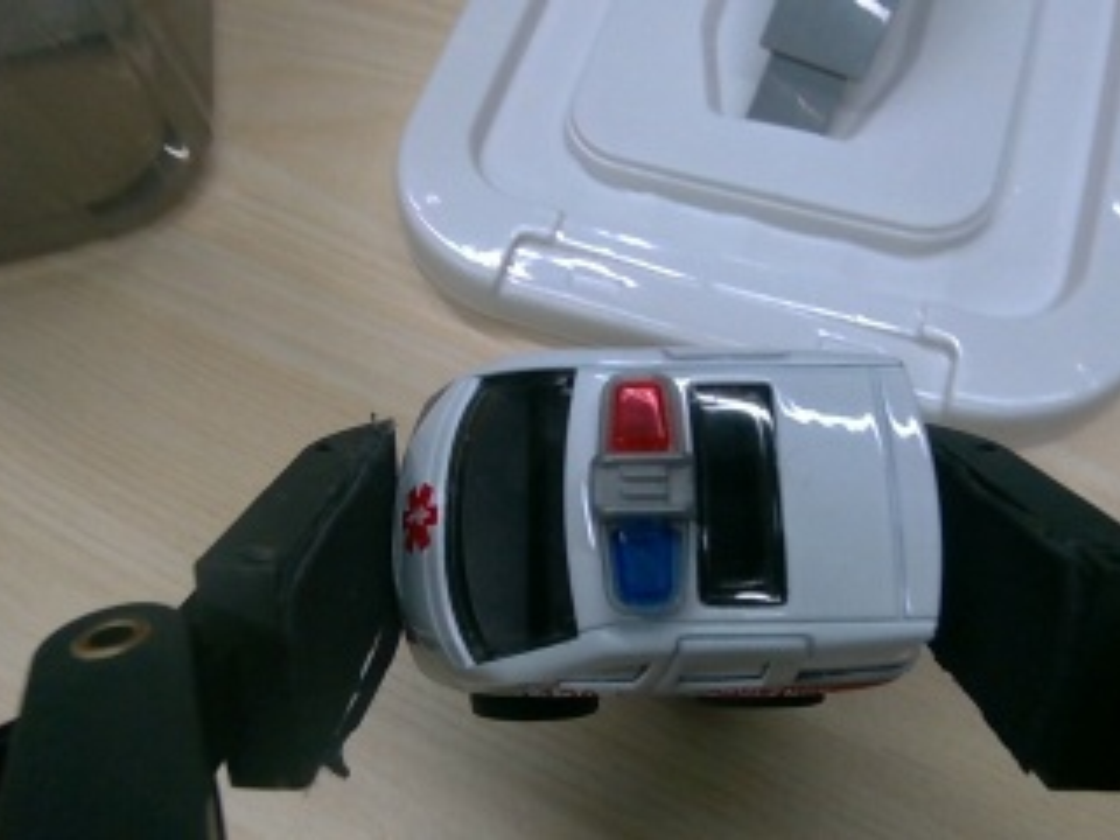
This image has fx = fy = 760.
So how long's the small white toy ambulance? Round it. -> 6 cm
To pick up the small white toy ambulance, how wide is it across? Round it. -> 4 cm
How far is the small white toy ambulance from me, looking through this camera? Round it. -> 7 cm
